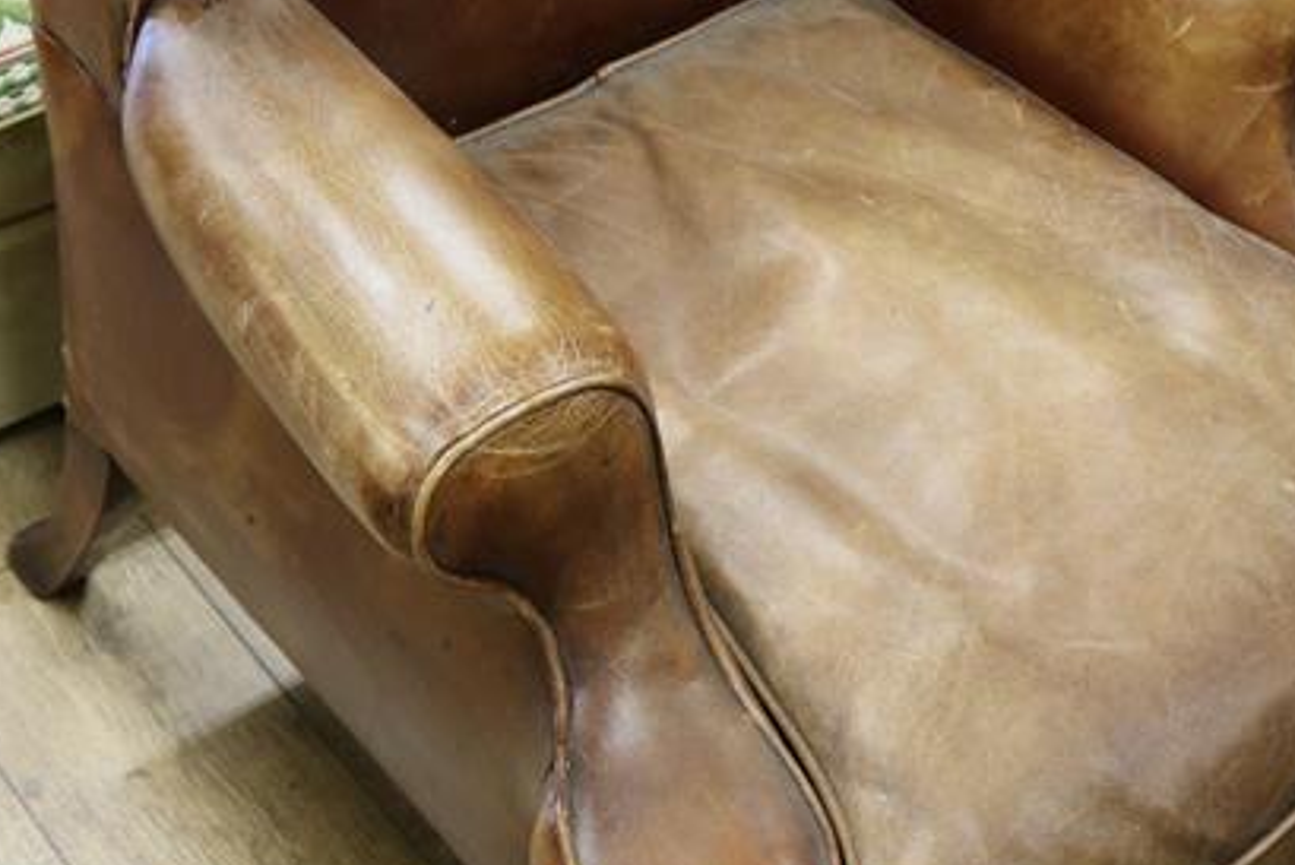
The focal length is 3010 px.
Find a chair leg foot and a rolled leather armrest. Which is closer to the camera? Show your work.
Chair leg foot: pixel (64, 524), depth ≈ 206.1 cm
Rolled leather armrest: pixel (505, 505), depth ≈ 141.6 cm
Depths: 141.6 < 206.1
Answer: rolled leather armrest
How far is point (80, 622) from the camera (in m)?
2.123
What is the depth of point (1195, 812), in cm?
154.6
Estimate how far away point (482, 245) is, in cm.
147.6
